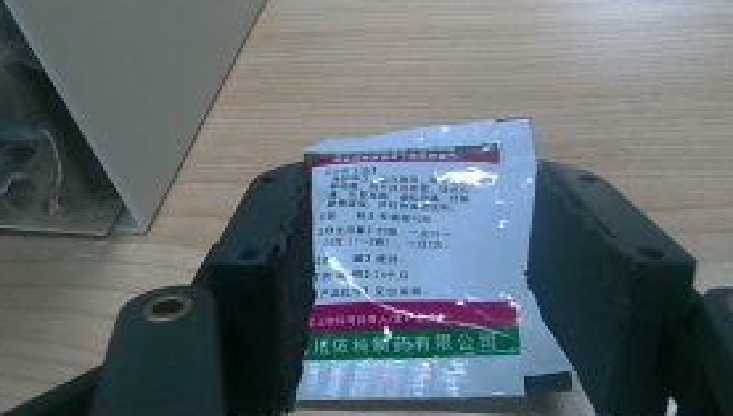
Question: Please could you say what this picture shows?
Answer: It shows a close-up of a small, shiny packet with Chinese writing between the black jaws of a gripper, over a light wood-grain surface.

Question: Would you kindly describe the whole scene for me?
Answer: Two black gripper jaws are on either side of a shiny, whitish packet printed with Chinese text and green and magenta bands. Beneath them is a light wood-grain surface. At the upper left is part of a grey-white container with something clear and shiny inside.

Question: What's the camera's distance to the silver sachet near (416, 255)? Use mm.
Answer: 152

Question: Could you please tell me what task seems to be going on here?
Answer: A gripper seems to be picking up or holding a small printed packet.

